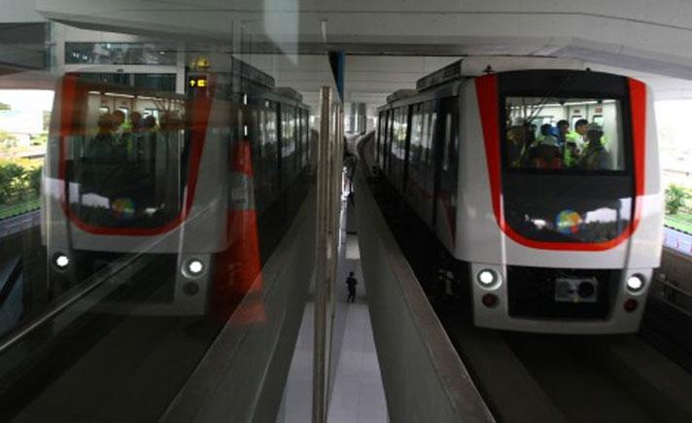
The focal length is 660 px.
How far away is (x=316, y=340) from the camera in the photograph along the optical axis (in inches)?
90.7

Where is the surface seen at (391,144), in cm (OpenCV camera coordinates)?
(88, -130, 1280)

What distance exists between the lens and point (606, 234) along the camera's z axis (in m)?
5.39

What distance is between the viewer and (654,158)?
5.55 meters

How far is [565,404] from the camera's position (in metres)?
4.94

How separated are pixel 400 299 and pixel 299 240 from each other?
1.49 m

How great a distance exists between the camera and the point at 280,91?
382 centimetres

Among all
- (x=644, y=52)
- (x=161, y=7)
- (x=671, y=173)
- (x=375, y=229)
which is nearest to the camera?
(x=161, y=7)

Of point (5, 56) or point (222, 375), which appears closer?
point (5, 56)

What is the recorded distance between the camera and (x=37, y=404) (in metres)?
1.29

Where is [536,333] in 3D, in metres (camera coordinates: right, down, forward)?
(1.70, 1.08, 5.87)

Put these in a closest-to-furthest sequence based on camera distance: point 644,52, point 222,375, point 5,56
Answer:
point 5,56
point 222,375
point 644,52

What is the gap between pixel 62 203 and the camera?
1.32 m

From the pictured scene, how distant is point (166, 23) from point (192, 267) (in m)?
0.81

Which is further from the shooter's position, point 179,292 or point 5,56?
point 179,292

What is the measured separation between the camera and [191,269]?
2.13 m

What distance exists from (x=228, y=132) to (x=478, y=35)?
8920mm

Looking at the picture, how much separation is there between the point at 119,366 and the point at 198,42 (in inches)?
39.0

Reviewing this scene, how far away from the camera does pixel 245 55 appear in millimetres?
2492

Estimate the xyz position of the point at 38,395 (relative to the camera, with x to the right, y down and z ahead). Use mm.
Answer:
(-626, 374, 1339)

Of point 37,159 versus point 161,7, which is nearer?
point 37,159

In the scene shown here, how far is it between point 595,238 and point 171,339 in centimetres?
427

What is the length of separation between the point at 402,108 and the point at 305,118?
17.7 feet
